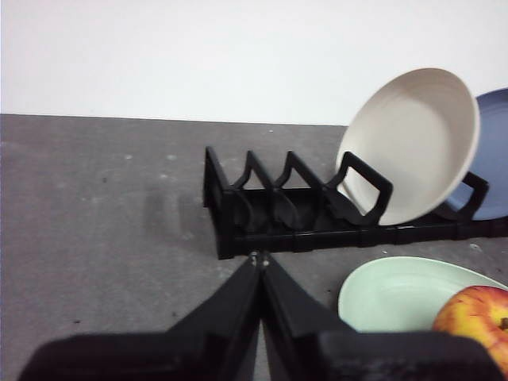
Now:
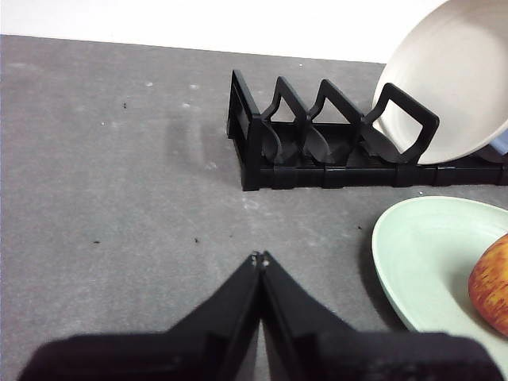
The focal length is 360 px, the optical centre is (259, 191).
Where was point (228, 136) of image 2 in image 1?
[204, 205]
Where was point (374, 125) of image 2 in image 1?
[338, 189]
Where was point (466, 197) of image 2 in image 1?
[426, 254]
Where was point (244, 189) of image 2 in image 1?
[219, 257]
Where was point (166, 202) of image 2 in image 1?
[144, 276]
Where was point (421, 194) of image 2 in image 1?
[384, 253]
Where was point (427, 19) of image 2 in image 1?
[377, 95]
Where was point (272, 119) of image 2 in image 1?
[244, 187]
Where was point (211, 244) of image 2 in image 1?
hidden
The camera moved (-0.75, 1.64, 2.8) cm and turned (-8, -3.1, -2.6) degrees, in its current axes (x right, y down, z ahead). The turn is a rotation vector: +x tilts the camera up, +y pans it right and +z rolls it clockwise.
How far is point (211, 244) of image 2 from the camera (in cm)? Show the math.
In image 1: hidden, so can't triangulate
Estimated depth ≈ 28.1 cm
